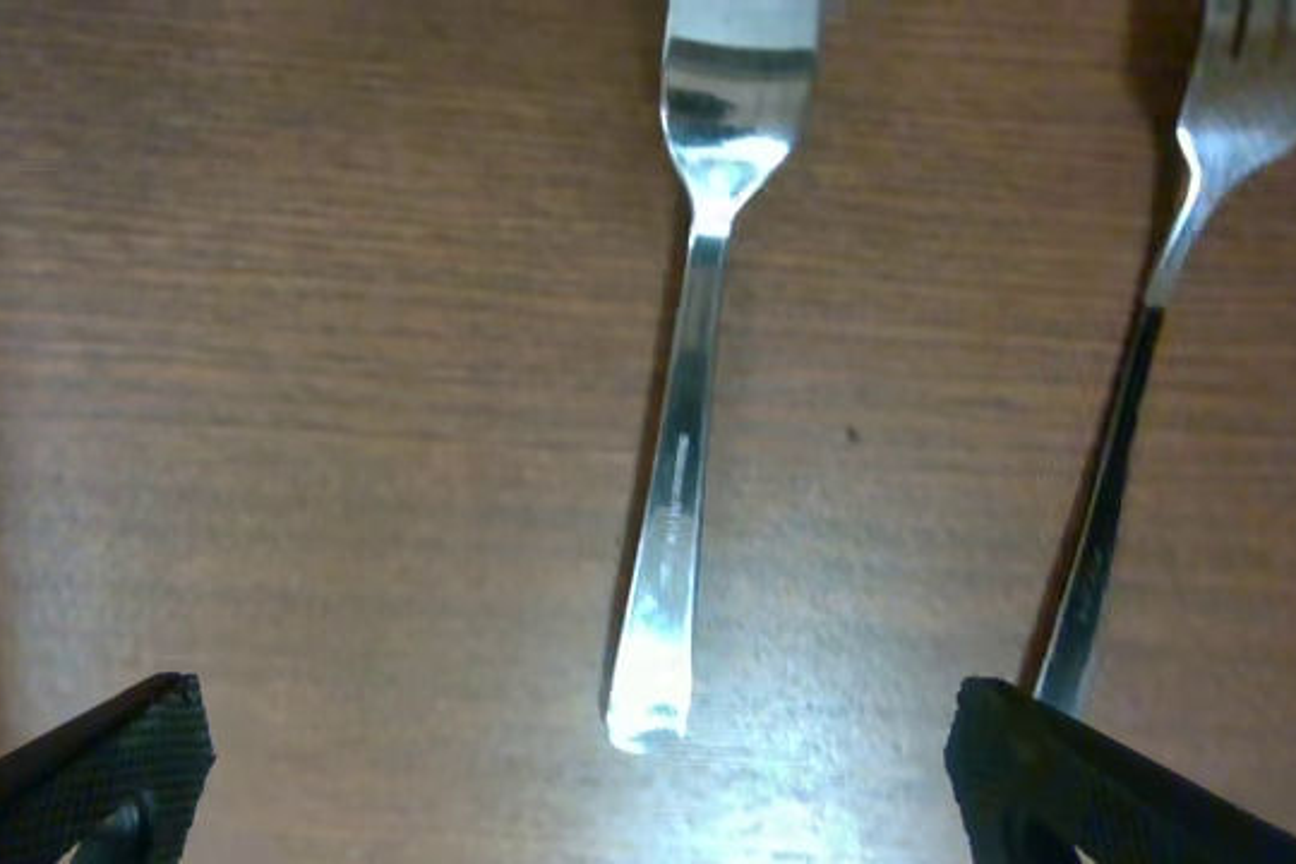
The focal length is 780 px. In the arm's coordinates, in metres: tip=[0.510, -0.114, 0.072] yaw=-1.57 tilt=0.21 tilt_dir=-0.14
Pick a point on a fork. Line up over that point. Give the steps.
Fork: pixel (1153, 313)
Where the gripper would land: (559, 512)
Offset right in the image ≈ 0.121 m
Offset up in the image ≈ 0.045 m
Image right, in the arm's axes = (cos(yaw), sin(yaw)) = (cos(-1.57), sin(-1.57)) = (0.001, -1.000)
Image up, in the arm's axes = (-sin(yaw), cos(yaw)) = (1.000, 0.001)
Move = offset right × image right + offset up × image up = 0.121 × (0.001, -1.000) + 0.045 × (1.000, 0.001) = (0.045, -0.121) m
New position = tip + move = (0.510, -0.114) + (0.045, -0.121) = (0.555, -0.235) m
Length of the move = √(0.045² + (-0.121)²) = 0.129 m
Lined up to begin with (within 0.02 m)? 0.129 ≥ 0.02, so no
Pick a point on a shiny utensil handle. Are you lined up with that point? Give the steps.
Shiny utensil handle: pixel (685, 457)
Where the gripper would land: (559, 512)
Offset right in the image ≈ 0.026 m
Offset up in the image ≈ 0.013 m
Image right, in the arm's axes = (cos(yaw), sin(yaw)) = (cos(-1.57), sin(-1.57)) = (0.001, -1.000)
Image up, in the arm's axes = (-sin(yaw), cos(yaw)) = (1.000, 0.001)
Move = offset right × image right + offset up × image up = 0.026 × (0.001, -1.000) + 0.013 × (1.000, 0.001) = (0.013, -0.026) m
New position = tip + move = (0.510, -0.114) + (0.013, -0.026) = (0.523, -0.140) m
Length of the move = √(0.013² + (-0.026)²) = 0.029 m
Lined up (within 0.02 m)? 0.029 ≥ 0.02, so no
